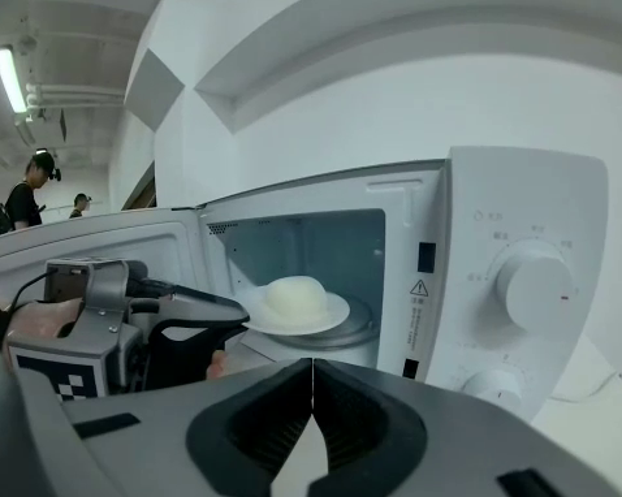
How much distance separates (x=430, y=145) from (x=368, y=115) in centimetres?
15.1

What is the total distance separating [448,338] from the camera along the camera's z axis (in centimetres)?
9.5

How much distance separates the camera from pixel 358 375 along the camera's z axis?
7.9 cm

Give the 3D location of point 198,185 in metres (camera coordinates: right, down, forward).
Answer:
(-0.366, -0.208, 0.584)

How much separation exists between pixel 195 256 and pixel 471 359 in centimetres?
35.3

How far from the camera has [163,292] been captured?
140 millimetres

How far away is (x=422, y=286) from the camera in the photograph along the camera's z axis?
0.126m

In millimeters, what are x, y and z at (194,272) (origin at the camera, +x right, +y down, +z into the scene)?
(-189, 37, 293)

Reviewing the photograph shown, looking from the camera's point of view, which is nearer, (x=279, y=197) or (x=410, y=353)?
(x=410, y=353)

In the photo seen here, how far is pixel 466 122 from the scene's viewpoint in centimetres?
27.7

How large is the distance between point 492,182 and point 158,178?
1.041 metres

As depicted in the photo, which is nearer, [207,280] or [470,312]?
[470,312]

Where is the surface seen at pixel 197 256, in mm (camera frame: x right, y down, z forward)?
(-184, 12, 293)

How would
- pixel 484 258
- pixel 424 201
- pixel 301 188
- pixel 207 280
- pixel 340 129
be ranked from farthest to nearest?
1. pixel 340 129
2. pixel 207 280
3. pixel 301 188
4. pixel 424 201
5. pixel 484 258

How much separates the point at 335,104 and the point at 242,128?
1.194 feet

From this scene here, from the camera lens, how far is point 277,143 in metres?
0.542

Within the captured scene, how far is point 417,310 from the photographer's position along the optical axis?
13.0 centimetres

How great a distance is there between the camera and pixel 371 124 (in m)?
0.384

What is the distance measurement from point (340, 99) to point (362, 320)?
19.28 inches

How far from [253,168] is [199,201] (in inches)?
8.02

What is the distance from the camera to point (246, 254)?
37.4 cm

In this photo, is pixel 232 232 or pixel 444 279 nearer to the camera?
pixel 444 279

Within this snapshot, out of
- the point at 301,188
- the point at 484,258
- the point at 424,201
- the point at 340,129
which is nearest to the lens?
the point at 484,258
